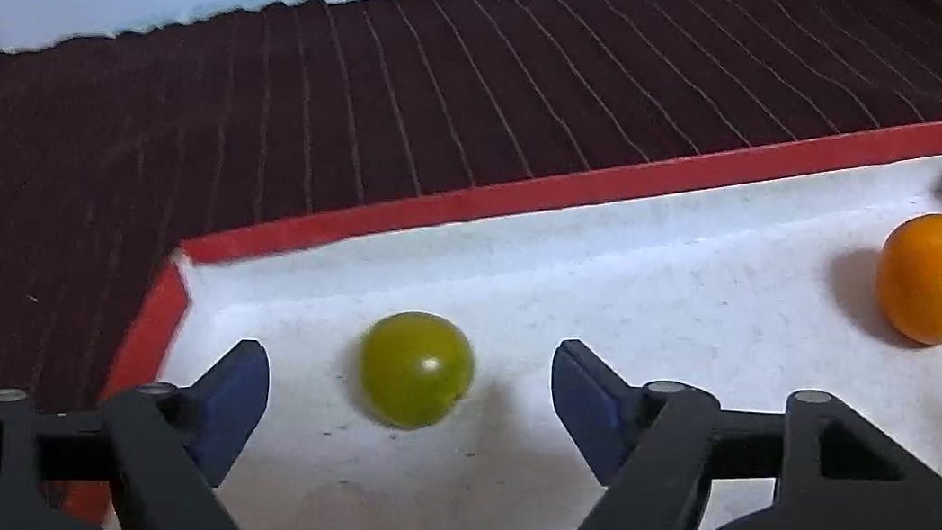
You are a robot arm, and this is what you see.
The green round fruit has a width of 0.034m.
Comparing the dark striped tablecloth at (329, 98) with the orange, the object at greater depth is the dark striped tablecloth.
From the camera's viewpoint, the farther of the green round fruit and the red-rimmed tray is the red-rimmed tray.
